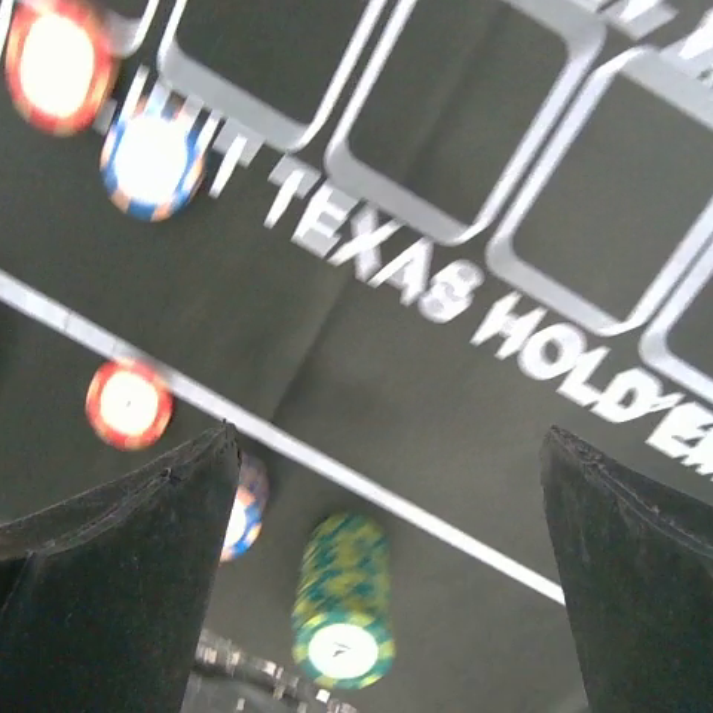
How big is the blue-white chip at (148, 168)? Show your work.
Physical size ~ 4.7 cm
Endpoints: (126, 213), (177, 112)
Size in pixels = sqrt((177 - 126)**2 + (213 - 112)**2) = 113 px
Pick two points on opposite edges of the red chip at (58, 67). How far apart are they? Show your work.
Physical size ~ 4.3 cm
Endpoints: (5, 67), (116, 67)
Size in pixels = 116 - 5 = 111 px
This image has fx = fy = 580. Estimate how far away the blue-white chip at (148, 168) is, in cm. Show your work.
Distance from the camera = focal length * physical size / size in pixels = 580 * 4.7 / 113 = 24.1 cm
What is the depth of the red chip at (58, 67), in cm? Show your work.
Distance from the camera = focal length * physical size / size in pixels = 580 * 4.3 / 111 = 22.5 cm
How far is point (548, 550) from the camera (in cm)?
28.9
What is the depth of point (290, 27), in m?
0.227
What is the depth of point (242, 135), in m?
0.242
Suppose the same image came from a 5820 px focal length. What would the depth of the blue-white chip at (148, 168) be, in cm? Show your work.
Distance from the camera = focal length * physical size / size in pixels = 5820 * 4.7 / 113 = 242.1 cm
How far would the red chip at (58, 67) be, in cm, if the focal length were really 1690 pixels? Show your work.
Distance from the camera = focal length * physical size / size in pixels = 1690 * 4.3 / 111 = 65.5 cm
